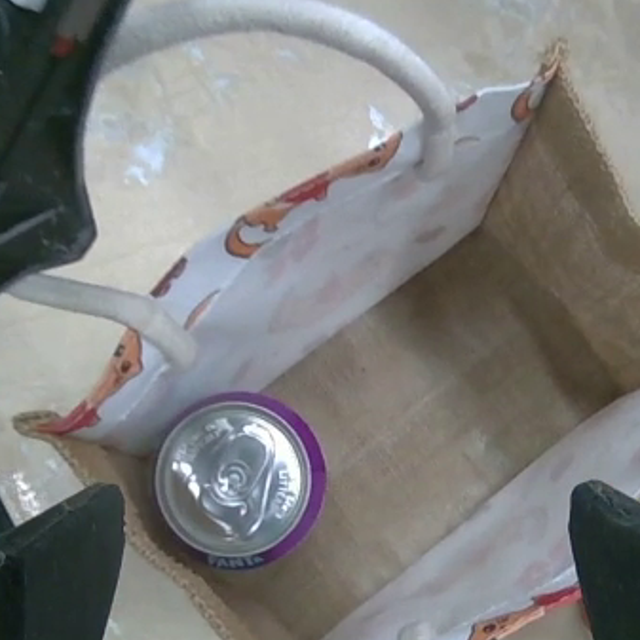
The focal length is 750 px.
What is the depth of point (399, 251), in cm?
33.7
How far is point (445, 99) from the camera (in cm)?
22.6
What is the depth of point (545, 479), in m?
0.336
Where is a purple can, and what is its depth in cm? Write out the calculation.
Pixel: (240, 481)
Endpoints: (180, 419), (301, 540)
Size in pixels = √((301 − 180)² + (540 − 419)²) = 171 px
Actual size ≈ 5.9 cm
Depth = focal length × actual size / size in pixels = 750 × 5.9 / 171 = 25.9 cm
